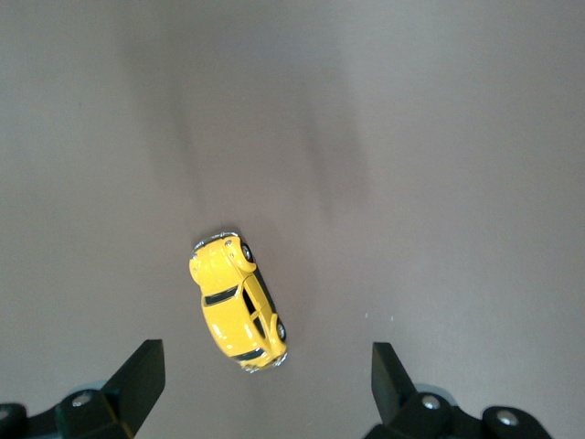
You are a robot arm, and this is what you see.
Please report the distance between the lens and pixel <190, 321>. In millimeters, please.
Answer: Roughly 305 millimeters
What's the z-distance of pixel <277, 73> from the camera? In millimeters, please.
Answer: Roughly 255 millimeters
Along the viewing direction, how far away is pixel <286, 417>? In millimeters, please.
Answer: Roughly 303 millimeters
Camera distance of pixel <303, 54>? In millimeters, please.
Answer: Roughly 249 millimeters
How far away from the viewer does pixel <566, 148> sit? In millimeters, please.
Answer: Roughly 229 millimeters
